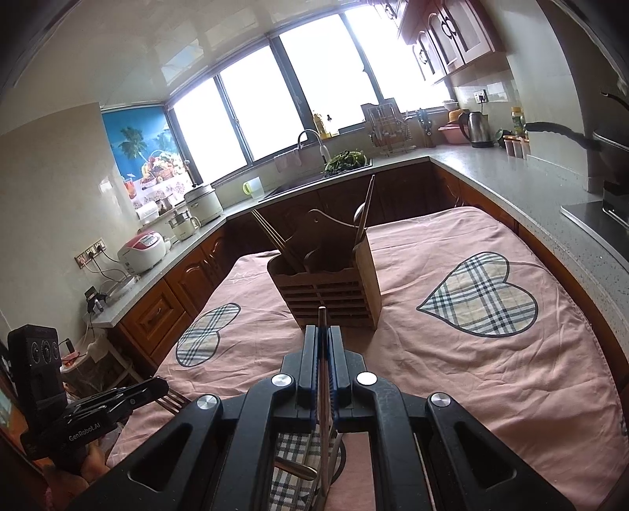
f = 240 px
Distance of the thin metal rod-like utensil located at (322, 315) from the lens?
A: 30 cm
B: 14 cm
B
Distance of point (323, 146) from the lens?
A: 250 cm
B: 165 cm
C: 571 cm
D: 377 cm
B
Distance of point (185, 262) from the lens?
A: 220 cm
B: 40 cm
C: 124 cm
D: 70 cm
C
